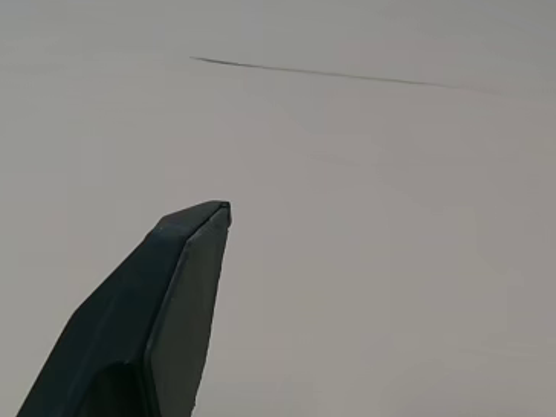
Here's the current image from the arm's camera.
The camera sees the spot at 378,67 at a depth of 16 inches.
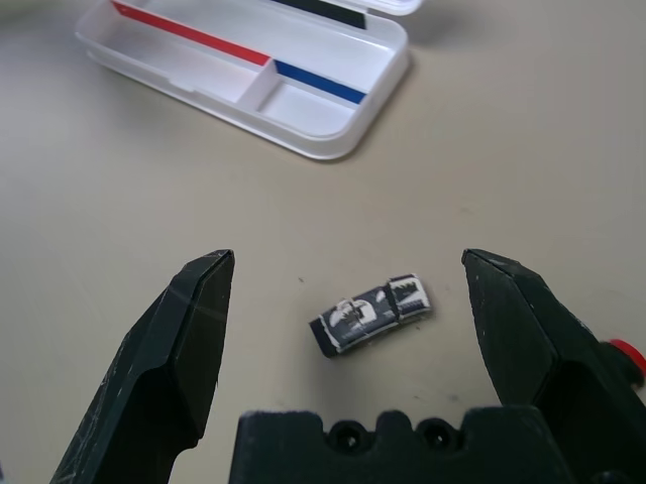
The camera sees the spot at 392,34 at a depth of 8 inches.
